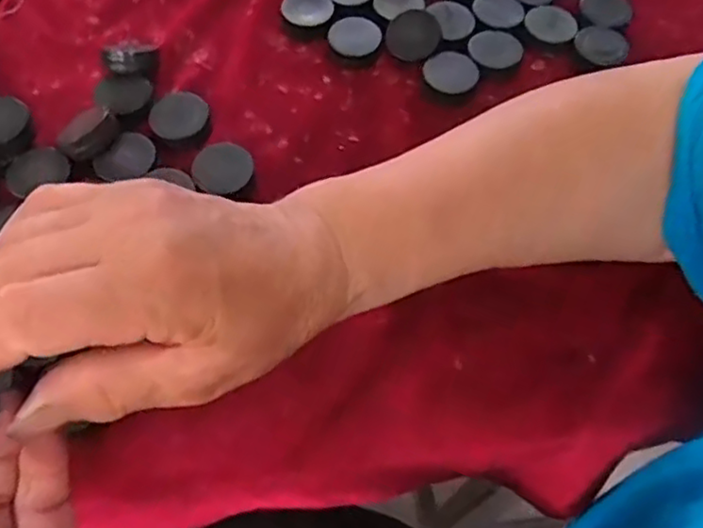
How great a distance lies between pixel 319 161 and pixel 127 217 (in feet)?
0.570

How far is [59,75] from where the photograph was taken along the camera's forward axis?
393mm

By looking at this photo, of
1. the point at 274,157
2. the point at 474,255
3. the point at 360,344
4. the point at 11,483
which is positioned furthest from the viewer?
the point at 274,157

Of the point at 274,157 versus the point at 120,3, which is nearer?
the point at 274,157

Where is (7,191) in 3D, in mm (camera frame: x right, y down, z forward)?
(-178, -37, 343)

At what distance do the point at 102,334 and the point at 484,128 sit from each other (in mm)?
187

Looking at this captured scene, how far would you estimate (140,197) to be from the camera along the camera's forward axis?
0.730 feet

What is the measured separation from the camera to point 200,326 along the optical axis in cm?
21.2

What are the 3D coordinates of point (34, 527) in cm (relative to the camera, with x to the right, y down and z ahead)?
(-10.8, 8.9, 23.6)

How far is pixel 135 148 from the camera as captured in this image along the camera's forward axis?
35.8 centimetres

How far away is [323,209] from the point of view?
264 millimetres

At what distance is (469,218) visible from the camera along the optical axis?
27.7 centimetres

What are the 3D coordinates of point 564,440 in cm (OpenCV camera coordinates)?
(9.7, 7.9, 31.8)

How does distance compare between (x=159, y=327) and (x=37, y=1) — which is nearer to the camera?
(x=159, y=327)

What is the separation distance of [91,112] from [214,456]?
0.196m

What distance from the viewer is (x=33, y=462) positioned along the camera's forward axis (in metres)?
0.234

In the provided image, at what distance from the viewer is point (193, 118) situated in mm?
368

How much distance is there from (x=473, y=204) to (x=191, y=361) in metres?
0.130

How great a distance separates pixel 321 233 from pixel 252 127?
14.8cm

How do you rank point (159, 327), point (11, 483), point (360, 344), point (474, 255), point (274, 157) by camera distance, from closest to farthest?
point (159, 327) → point (11, 483) → point (474, 255) → point (360, 344) → point (274, 157)

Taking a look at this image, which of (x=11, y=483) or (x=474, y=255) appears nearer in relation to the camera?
(x=11, y=483)

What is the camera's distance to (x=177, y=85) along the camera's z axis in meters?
0.397

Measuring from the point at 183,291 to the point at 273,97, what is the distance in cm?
21.6
